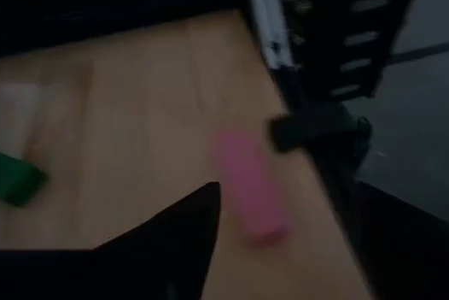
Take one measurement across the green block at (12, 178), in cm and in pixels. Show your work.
Real size ≈ 2.8 cm
Endpoints: (4, 202), (19, 159)
Size in the image = sqrt((19 - 4)^2 + (202 - 159)^2) = 46 px
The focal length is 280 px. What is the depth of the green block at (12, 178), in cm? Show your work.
Depth = focal length * real size / size in the image = 280 * 2.8 / 46 = 17.0 cm
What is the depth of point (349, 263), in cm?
14.7
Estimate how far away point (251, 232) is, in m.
0.160
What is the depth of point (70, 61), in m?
0.269
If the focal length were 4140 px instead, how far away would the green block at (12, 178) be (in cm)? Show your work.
Depth = focal length * real size / size in the image = 4140 * 2.8 / 46 = 252.0 cm
